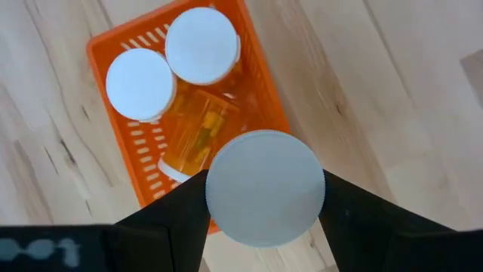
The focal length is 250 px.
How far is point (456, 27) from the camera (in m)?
0.187
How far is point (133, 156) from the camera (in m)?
0.174
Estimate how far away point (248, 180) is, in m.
0.093
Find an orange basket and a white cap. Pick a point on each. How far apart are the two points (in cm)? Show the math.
Orange basket: pixel (141, 137), depth ≈ 18.9 cm
White cap: pixel (139, 78), depth ≈ 15.2 cm
Offset in the image plane ≈ 3.9 cm
Depth offset = 18.9 - 15.2 = 3.7 cm
Straight-line distance = √(offset in the image plane² + depth offset²) = √(3.9² + 3.7²) = 5.4 cm
